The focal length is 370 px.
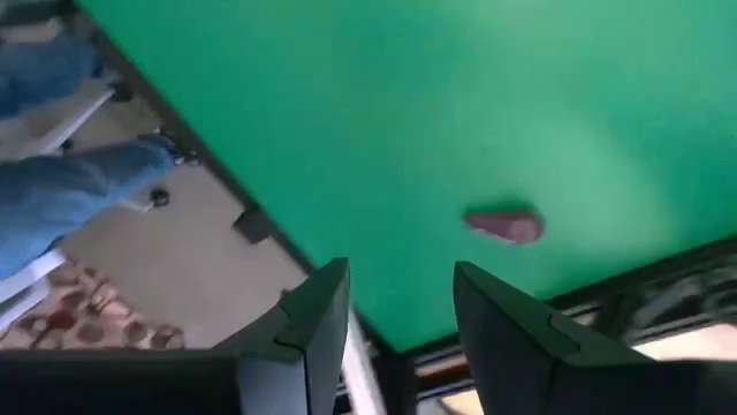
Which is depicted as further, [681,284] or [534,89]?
[681,284]

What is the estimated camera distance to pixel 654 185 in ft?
0.87

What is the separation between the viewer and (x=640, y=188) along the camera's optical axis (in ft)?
0.88

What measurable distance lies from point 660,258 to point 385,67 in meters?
0.27

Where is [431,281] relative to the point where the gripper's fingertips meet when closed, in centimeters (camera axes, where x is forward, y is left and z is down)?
(22.7, -4.4, 4.7)

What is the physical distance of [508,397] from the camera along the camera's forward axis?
7.4 cm

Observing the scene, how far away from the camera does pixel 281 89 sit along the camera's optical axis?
25.6 cm

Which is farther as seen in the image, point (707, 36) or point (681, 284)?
point (681, 284)

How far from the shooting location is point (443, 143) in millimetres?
266

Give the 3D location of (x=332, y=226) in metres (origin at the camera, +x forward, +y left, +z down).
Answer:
(0.315, 0.032, 0.015)

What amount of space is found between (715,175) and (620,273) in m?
0.10

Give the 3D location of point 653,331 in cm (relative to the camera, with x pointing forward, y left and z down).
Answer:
(31.1, -23.8, 10.3)

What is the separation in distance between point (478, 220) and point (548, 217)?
55mm

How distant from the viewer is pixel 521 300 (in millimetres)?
79

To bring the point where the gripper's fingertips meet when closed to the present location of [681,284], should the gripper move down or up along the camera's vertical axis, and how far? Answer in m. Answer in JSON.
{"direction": "down", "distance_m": 0.040}

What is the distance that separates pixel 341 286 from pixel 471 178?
0.21 meters

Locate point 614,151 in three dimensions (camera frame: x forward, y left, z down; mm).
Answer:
(256, -169, -40)

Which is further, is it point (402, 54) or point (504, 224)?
point (504, 224)

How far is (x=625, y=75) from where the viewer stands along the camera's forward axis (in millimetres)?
230

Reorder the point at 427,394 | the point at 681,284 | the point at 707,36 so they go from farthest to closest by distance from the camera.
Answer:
the point at 427,394, the point at 681,284, the point at 707,36

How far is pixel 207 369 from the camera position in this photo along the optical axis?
35mm

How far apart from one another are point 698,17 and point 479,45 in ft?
0.40

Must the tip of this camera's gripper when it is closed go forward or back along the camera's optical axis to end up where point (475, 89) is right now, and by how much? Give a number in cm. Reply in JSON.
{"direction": "forward", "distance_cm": 13.4}

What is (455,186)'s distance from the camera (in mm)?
283

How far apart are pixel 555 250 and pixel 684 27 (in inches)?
6.65

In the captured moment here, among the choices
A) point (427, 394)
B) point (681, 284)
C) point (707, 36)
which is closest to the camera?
point (707, 36)

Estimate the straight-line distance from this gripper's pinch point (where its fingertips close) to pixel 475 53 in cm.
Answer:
17.7
